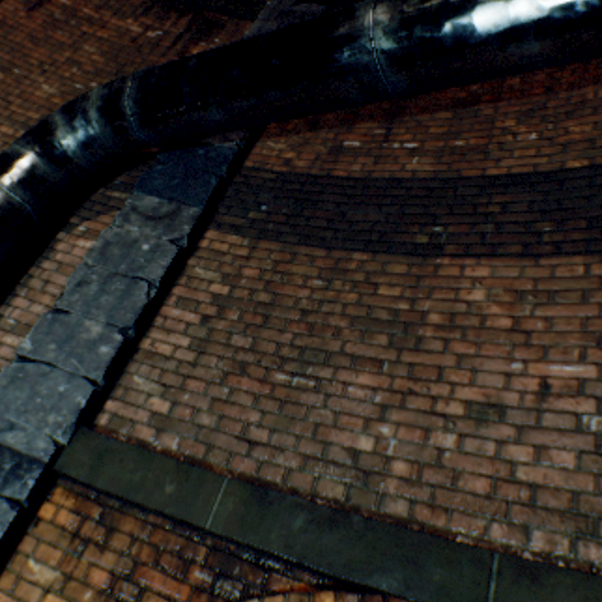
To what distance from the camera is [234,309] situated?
4.24 metres

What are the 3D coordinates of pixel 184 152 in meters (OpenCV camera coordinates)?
(-1.01, -1.29, 4.98)

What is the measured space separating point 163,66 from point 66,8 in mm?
3182

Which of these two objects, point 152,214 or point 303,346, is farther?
point 152,214

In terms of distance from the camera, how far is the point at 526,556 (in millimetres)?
2829

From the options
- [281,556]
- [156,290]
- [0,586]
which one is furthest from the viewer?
[156,290]

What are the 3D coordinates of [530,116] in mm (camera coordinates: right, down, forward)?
(1747, -1421, 4468)

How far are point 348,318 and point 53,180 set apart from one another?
248 centimetres

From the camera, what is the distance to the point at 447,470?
3180 mm

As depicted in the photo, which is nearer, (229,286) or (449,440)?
(449,440)

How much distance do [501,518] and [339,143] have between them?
317cm

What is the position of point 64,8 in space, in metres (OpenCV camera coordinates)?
(-2.68, -3.29, 6.16)

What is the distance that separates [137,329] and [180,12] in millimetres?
4255

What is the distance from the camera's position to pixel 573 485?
2894 millimetres

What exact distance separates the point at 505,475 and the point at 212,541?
1.52 metres

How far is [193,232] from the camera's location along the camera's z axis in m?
4.55

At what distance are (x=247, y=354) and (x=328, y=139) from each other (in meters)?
2.15

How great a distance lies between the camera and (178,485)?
3.48m

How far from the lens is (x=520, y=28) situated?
8.82 ft

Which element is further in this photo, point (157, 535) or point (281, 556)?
point (157, 535)

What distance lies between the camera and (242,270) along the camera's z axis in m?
4.44

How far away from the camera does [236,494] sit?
3375mm

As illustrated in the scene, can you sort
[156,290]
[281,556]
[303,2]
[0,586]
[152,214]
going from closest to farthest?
[281,556] → [0,586] → [156,290] → [152,214] → [303,2]
